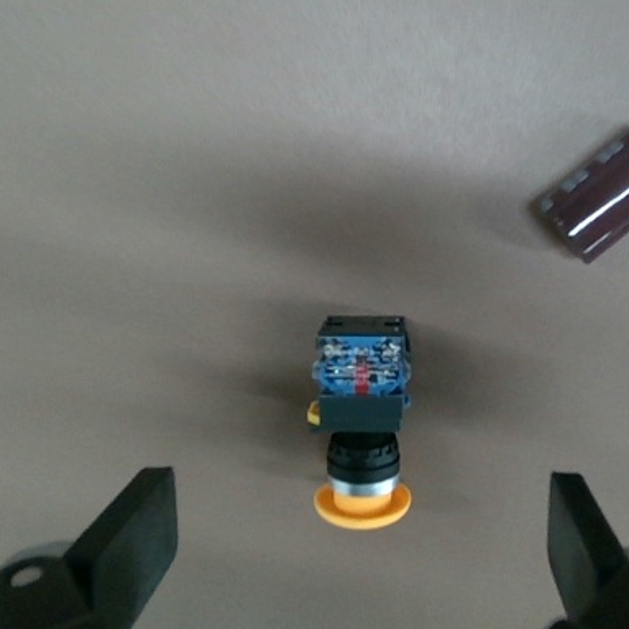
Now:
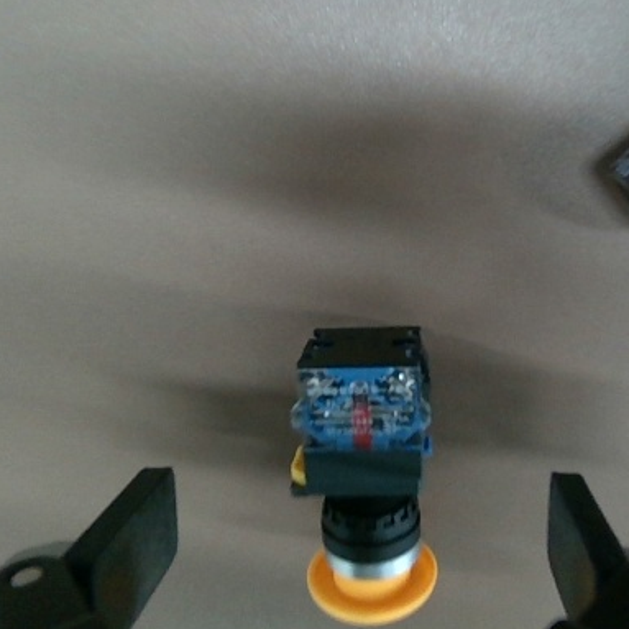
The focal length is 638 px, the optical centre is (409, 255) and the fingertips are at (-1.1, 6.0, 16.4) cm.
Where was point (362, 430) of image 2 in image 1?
[362, 382]
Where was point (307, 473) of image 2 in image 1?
[321, 414]
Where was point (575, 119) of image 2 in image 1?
[516, 172]
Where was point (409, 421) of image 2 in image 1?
[395, 376]
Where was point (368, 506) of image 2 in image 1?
[363, 441]
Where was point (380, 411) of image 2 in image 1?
[375, 368]
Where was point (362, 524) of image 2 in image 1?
[358, 454]
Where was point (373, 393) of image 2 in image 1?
[371, 355]
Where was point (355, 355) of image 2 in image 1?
[358, 329]
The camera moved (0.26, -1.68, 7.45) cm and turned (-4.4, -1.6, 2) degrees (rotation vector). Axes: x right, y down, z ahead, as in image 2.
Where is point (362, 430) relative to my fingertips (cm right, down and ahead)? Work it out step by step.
In image 1: (362, 382)
Lens distortion: small
With the camera's turn undone = (362, 382) rotated by (4.4, 1.6, -2) degrees = (384, 333)
Shift in y = 333 - 430 = -97 px
Pixels from centre = 333 - 255 = 78 px
Depth = (focal length * move down - pixels from centre * move ahead) / shift = (638 * (-1.68) - 78 * 7.45) / (-97) = (-1071.84 - 581.1) / (-97) = -1652.94 / (-97) = 17.0 cm
Right of the camera = (x - centre x) * depth / focal length = (362 - 409) * 17.0 / 638 = -1.3 cm
Down from the camera = (y - centre y) * depth / focal length = (430 - 255) * 17.0 / 638 = 4.7 cm
Offset = (right, down, depth) - fingertips = (-1.3, 4.7, 17.0) - (-1.1, 6.0, 16.4) = (-0.2, -1.3, 0.6) cm
Between the fingers? maybe
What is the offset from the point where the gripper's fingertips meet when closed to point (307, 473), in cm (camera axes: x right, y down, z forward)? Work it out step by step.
In image 1: (321, 414)
Lens distortion: small
With the camera's turn undone = (321, 414) rotated by (4.4, 1.6, -2) degrees = (345, 365)
Shift in y = 365 - 473 = -108 px
Pixels from centre = 365 - 255 = 110 px
Depth = (focal length * move down - pixels from centre * move ahead) / shift = (638 * (-1.68) - 110 * 7.45) / (-108) = (-1071.84 - 819.5) / (-108) = -1891.34 / (-108) = 17.5 cm
Right of the camera = (x - centre x) * depth / focal length = (307 - 409) * 17.5 / 638 = -2.8 cm
Down from the camera = (y - centre y) * depth / focal length = (473 - 255) * 17.5 / 638 = 6.0 cm
Offset = (right, down, depth) - fingertips = (-2.8, 6.0, 17.5) - (-1.1, 6.0, 16.4) = (-1.7, 0.0, 1.1) cm
Between the fingers? maybe
